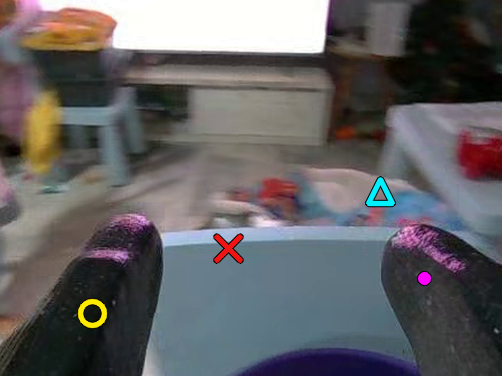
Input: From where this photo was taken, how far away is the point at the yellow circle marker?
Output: It's 6.4 centimetres away.
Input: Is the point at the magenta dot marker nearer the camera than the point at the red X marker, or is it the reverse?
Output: The point at the magenta dot marker, it seems.
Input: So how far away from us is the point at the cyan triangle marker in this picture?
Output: The point at the cyan triangle marker sits about 123.6 centimetres away.
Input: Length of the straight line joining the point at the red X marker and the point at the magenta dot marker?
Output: Best guess: 38.5 centimetres.
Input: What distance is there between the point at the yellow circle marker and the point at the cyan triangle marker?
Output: They're about 122.7 centimetres apart.
